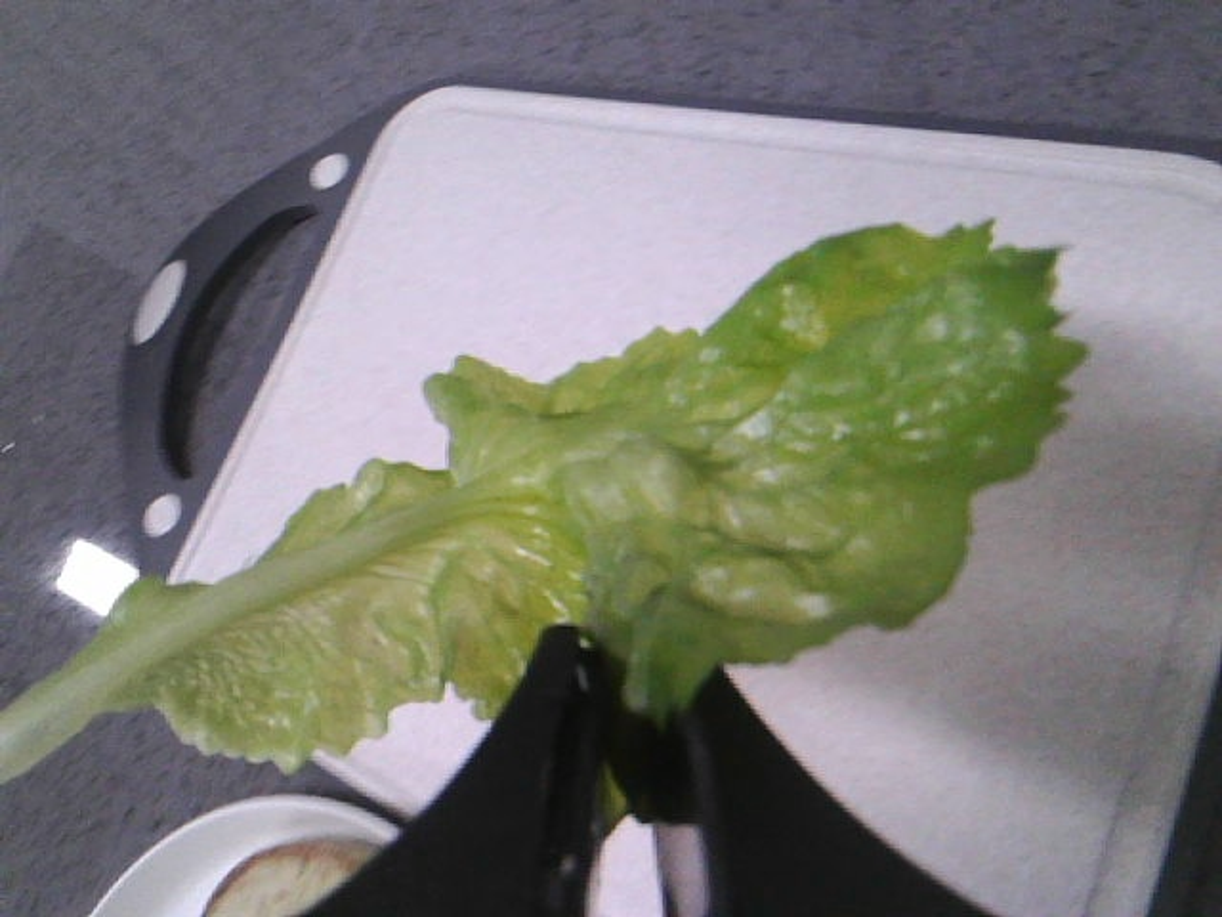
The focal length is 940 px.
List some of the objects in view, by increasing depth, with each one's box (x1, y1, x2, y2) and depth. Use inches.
white cutting board: [174, 88, 1222, 917]; 8.1 in
brown bread slice: [202, 839, 376, 917]; 9.4 in
white plate: [90, 795, 397, 917]; 11.1 in

